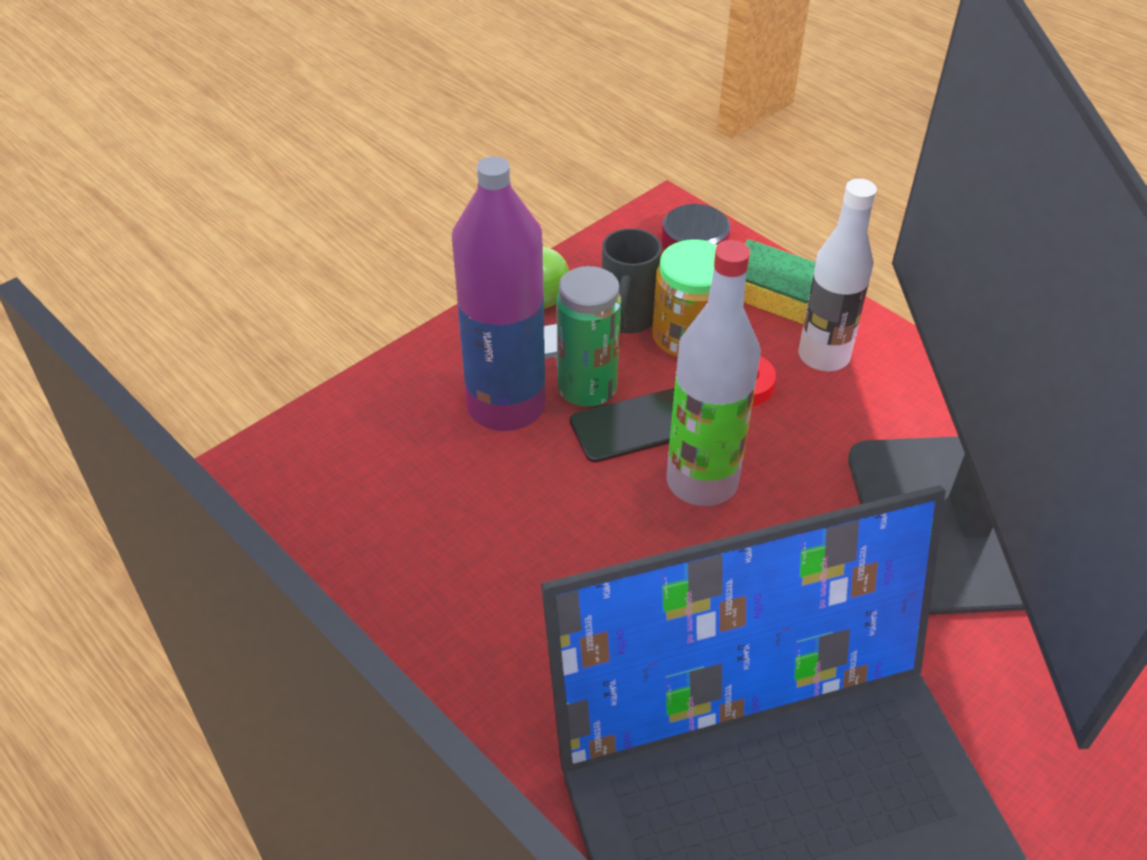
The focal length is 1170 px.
How far from the camera would you say the sponge @ x=778, y=281 is? A rough figure will do.
around 1.4 meters
Find the distance between the monitor @ x=1030, y=357 and the camera. A rough figure will do.
around 1.0 meters
Depth of the jar @ x=588, y=335 from the viewer? A rough figure will do.
around 1.2 meters
Give the depth of the bottle @ x=839, y=284 relative to the camera. A rough figure will do.
around 1.2 meters
Any idea how far point x=508, y=496 is from the bottle @ x=839, y=284? A rough figure will do.
around 0.4 meters
Give me the direct distance from the sponge @ x=778, y=281 to the monitor @ x=1030, y=357. A rough figure will do.
around 0.5 meters
